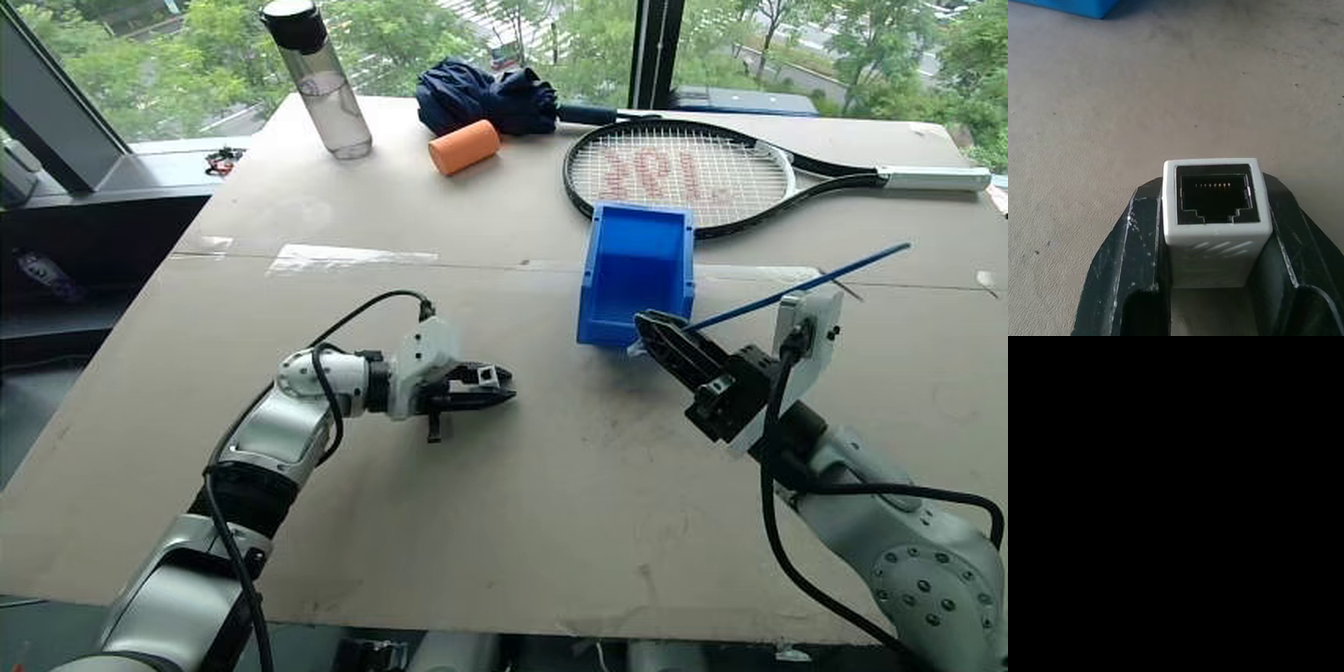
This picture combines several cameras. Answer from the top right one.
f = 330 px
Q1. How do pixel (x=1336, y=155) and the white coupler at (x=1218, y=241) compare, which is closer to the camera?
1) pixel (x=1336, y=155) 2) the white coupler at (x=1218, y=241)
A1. 2

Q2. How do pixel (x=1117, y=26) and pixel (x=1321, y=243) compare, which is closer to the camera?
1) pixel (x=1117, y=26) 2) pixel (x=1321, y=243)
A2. 2

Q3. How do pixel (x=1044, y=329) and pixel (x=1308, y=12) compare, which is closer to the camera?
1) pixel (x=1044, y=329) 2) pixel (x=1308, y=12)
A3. 1

